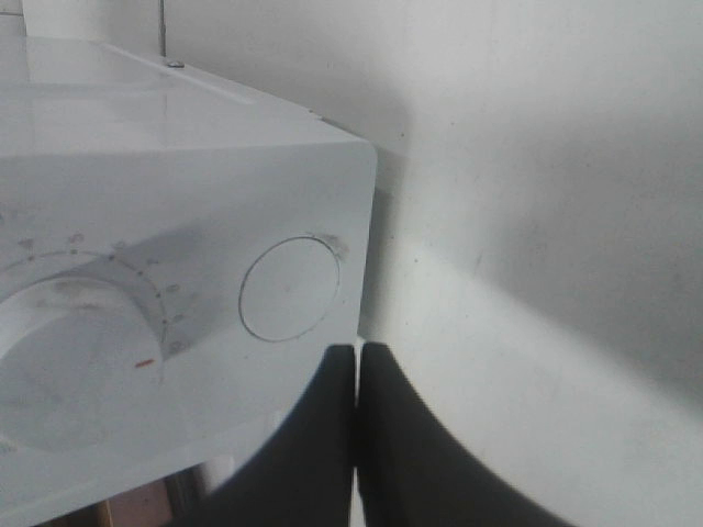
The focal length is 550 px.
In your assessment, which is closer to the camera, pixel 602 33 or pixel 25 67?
pixel 602 33

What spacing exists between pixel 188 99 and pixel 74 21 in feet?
1.415

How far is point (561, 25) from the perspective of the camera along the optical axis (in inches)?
5.25

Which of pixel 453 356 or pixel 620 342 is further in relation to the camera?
pixel 453 356

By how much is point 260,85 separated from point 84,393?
6.90 inches

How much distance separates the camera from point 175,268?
0.145m

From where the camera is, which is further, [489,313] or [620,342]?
[489,313]

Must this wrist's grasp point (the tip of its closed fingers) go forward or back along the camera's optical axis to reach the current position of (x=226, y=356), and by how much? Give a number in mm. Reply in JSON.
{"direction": "forward", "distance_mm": 46}

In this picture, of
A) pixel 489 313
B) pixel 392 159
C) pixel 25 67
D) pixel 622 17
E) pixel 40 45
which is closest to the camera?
pixel 622 17

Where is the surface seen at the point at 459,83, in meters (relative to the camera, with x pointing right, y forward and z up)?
(0.032, 0.162, 0.046)

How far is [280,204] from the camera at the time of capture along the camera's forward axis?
15.8 cm

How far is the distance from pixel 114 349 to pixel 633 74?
0.131m

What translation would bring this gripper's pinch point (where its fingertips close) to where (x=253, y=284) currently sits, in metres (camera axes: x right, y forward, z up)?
(-0.029, 0.041, 0.019)

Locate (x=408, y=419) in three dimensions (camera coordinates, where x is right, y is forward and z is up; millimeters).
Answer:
(9, 86, -28)

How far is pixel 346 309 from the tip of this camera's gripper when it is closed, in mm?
70

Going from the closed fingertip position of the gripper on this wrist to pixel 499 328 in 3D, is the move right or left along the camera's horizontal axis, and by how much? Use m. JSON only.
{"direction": "right", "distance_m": 0.044}

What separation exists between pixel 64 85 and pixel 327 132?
9.6 cm

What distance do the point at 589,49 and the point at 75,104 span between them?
0.144m

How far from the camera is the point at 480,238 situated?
164 millimetres

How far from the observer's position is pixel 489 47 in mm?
152

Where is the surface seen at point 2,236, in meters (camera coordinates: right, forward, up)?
(-0.075, 0.119, 0.001)

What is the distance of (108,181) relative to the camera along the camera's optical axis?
12.8 centimetres

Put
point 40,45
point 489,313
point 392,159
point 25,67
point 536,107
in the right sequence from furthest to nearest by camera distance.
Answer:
point 40,45 > point 25,67 > point 392,159 > point 489,313 > point 536,107

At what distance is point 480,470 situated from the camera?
2.88 inches

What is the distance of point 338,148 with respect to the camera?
0.539 feet

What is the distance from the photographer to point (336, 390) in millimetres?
95

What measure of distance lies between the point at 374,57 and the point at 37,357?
0.138 meters
